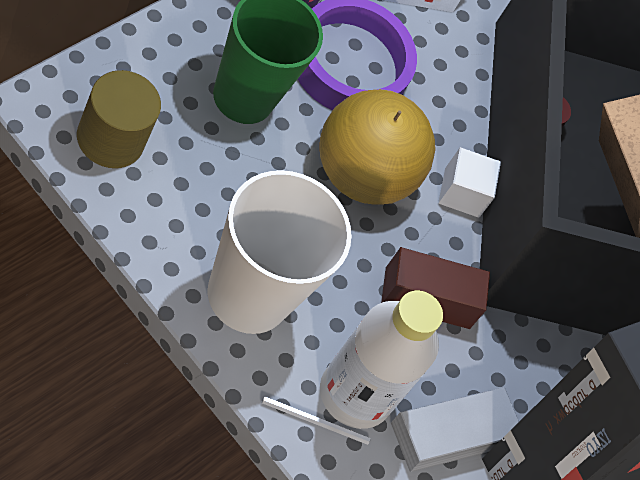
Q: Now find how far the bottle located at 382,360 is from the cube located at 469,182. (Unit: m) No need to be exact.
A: 0.2 m
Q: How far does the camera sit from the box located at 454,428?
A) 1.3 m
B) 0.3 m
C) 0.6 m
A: A
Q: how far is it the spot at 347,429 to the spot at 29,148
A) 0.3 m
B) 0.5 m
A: A
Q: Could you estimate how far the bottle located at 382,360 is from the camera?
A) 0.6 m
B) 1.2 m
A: B
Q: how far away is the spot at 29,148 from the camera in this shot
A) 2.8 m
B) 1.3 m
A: B
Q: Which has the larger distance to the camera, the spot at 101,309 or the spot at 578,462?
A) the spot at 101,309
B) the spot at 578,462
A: A
